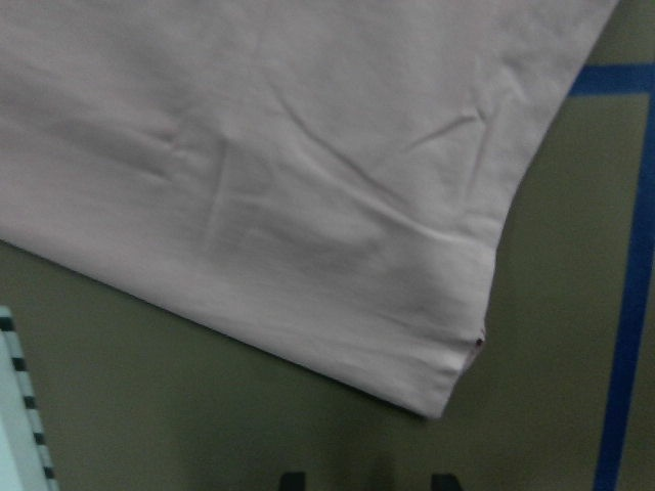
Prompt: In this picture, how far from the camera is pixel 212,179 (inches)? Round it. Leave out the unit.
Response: 7

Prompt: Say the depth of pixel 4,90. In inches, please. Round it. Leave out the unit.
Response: 7

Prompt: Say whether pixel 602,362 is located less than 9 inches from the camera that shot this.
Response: Yes.

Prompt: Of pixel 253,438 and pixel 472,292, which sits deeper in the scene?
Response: pixel 253,438

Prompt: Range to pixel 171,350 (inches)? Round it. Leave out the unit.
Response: 8

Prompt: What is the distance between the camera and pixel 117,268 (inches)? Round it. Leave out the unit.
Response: 7

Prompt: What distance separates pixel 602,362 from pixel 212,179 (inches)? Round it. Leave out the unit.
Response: 7

